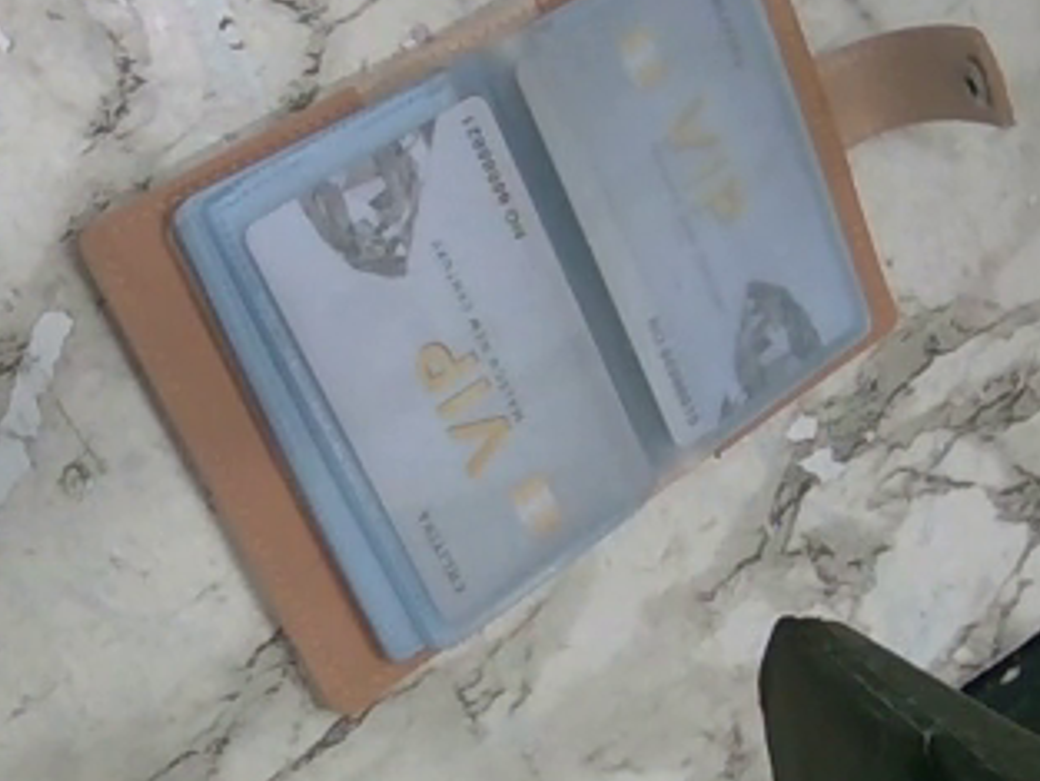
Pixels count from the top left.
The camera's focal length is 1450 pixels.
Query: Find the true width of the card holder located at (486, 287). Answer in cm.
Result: I'd say 9.9 centimeters.
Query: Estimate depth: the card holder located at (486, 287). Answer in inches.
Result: Its depth is about 10.6 inches.
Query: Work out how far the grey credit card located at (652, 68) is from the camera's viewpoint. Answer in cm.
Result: I'd say 28.1 centimeters.
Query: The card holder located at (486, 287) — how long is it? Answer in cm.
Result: Around 17.6 centimeters long.
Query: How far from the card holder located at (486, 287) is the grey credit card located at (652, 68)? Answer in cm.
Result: Somewhere around 5.7 centimeters.
